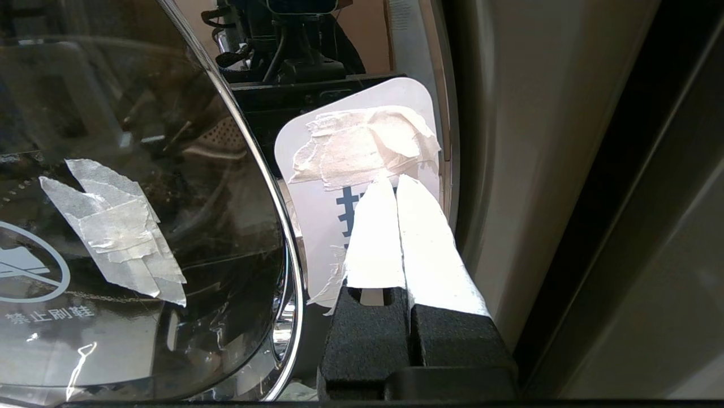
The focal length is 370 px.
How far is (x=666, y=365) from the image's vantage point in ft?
0.695

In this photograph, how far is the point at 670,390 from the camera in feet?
0.725
